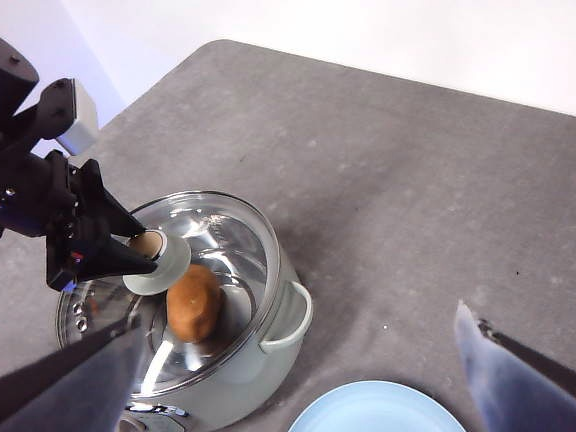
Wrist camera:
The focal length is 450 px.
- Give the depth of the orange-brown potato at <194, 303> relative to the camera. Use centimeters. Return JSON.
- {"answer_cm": 47.9}
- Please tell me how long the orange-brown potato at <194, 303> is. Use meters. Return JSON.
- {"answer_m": 0.088}
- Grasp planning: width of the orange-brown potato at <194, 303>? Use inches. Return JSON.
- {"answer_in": 2.3}
